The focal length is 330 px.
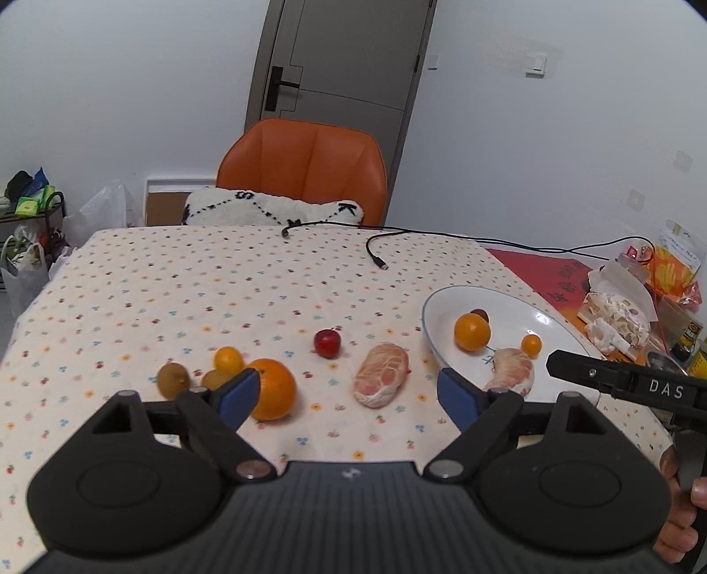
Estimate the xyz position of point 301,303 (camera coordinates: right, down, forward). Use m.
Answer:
(-0.055, 0.009, 0.352)

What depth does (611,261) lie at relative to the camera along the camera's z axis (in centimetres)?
40.1

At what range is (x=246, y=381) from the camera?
0.414 feet

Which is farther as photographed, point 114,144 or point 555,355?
point 114,144

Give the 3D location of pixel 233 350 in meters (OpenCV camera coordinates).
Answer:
(-0.091, 0.043, 0.240)

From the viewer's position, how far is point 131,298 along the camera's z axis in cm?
29.1

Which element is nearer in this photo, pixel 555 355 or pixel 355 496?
pixel 355 496

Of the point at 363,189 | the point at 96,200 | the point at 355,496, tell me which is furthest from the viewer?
the point at 96,200

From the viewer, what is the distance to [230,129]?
1415 millimetres

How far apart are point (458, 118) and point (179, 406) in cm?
160.1

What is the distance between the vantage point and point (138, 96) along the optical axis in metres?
1.12

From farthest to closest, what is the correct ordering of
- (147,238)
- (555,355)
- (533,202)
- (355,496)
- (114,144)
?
1. (114,144)
2. (533,202)
3. (147,238)
4. (555,355)
5. (355,496)

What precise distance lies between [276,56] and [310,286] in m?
1.50

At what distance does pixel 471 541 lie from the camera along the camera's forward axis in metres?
0.04

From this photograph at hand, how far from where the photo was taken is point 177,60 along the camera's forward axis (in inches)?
43.54

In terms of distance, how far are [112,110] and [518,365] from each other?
1.84 meters

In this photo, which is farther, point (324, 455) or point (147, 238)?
point (147, 238)

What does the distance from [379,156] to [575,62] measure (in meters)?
0.81

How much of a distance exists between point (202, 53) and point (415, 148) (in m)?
1.24

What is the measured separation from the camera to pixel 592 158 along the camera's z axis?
2.489 ft

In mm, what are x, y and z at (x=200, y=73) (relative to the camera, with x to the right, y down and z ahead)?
(-726, -1068, 1192)

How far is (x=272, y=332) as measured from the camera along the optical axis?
30.0cm

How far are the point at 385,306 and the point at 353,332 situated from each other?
2.64 inches
